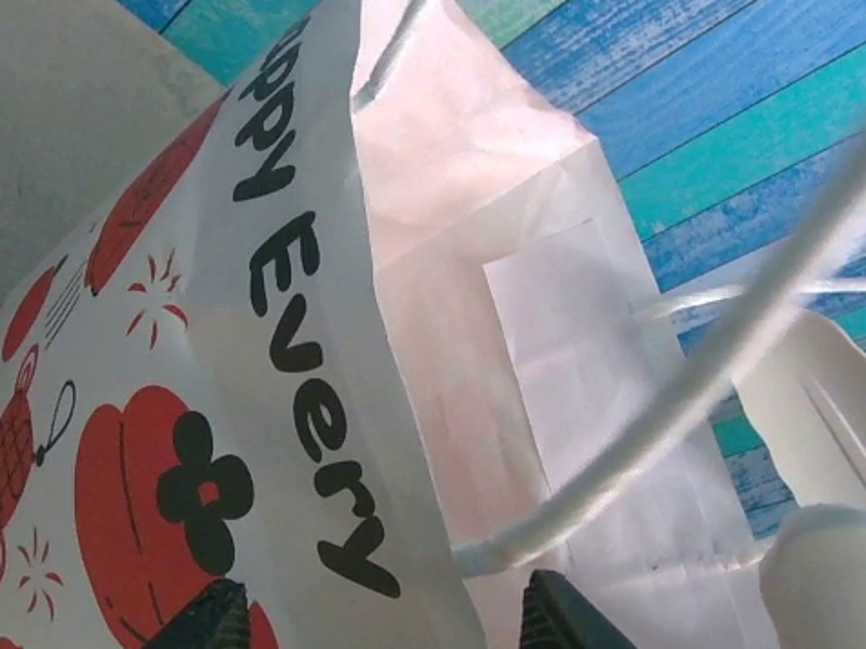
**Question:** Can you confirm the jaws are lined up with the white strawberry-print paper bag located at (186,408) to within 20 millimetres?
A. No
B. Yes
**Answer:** A

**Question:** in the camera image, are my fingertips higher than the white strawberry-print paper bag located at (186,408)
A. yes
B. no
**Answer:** B

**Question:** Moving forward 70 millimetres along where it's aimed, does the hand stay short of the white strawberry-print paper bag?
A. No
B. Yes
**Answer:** A

